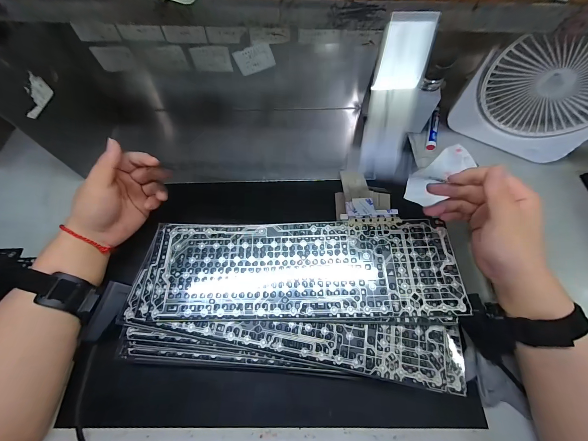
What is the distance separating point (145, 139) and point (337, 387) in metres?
0.591

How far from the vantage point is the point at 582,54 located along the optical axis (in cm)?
31.2

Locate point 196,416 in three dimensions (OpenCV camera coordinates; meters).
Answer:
(-0.111, 0.222, 0.283)

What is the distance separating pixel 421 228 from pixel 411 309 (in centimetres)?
10.3

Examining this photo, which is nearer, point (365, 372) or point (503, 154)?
point (365, 372)

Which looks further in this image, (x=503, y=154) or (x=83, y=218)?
(x=503, y=154)

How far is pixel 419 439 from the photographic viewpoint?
0.277 m

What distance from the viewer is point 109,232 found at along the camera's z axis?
1.031 ft

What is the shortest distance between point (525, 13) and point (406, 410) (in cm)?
41.3

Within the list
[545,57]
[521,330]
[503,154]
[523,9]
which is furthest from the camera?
[503,154]

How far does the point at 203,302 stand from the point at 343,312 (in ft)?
0.548

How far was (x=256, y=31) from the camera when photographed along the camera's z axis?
370 millimetres

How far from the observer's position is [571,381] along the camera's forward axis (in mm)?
251

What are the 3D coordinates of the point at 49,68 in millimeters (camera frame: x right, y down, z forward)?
(-340, -212, 346)

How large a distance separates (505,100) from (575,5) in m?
0.203

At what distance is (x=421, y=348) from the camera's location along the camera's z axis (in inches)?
10.86

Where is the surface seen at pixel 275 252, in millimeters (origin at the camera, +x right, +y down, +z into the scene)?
(-24, 41, 321)

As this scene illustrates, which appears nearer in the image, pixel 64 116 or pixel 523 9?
pixel 523 9

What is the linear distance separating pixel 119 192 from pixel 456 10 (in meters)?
0.405

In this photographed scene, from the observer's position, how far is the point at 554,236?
41.8cm

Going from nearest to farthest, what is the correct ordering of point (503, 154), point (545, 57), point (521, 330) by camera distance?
point (521, 330) < point (545, 57) < point (503, 154)

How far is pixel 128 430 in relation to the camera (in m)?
0.274

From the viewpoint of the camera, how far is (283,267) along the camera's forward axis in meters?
0.313
